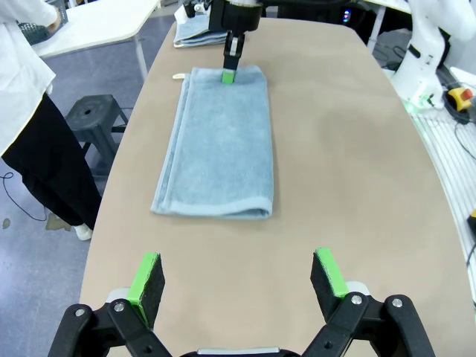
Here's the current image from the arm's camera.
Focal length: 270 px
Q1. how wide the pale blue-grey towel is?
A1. My estimate is 175 mm.

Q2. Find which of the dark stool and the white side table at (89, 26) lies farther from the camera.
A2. That would be the dark stool.

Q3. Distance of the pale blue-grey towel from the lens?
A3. Close to 451 mm.

